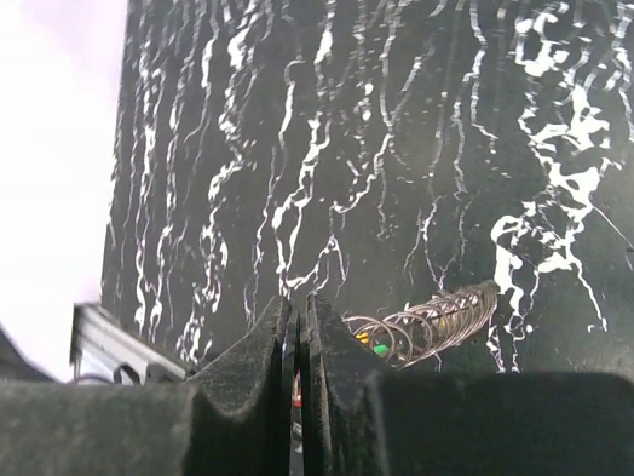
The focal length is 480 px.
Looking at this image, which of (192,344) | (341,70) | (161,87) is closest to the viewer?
(341,70)

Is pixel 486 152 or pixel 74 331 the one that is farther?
pixel 74 331

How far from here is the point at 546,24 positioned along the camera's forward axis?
30.5cm

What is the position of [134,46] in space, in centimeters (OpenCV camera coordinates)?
(-25.1, -26.3, 65.0)

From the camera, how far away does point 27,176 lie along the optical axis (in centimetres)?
64.7

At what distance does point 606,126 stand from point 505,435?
0.307 metres

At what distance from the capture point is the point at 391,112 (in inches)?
14.94

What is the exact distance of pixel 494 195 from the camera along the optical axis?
324 mm

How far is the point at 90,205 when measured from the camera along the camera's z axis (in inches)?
28.17

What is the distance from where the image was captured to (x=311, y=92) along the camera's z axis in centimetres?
43.5

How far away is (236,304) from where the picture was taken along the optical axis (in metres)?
0.495

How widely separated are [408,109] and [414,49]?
4.6 centimetres

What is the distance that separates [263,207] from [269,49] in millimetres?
158

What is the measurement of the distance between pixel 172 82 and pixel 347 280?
1.173 feet

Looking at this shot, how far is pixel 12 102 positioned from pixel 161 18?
0.226m

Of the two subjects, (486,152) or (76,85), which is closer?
(486,152)

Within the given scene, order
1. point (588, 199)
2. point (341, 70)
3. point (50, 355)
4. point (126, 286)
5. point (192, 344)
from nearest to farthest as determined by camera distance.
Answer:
1. point (588, 199)
2. point (341, 70)
3. point (192, 344)
4. point (126, 286)
5. point (50, 355)

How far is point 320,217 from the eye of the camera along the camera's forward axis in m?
0.425

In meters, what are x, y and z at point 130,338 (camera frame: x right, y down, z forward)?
(-0.254, 0.137, 0.641)

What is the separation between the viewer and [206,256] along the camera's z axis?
532 millimetres

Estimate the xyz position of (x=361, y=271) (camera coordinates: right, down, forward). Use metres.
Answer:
(0.036, 0.028, 0.394)

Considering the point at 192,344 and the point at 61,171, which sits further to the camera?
the point at 61,171

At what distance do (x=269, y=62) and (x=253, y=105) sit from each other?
0.045m
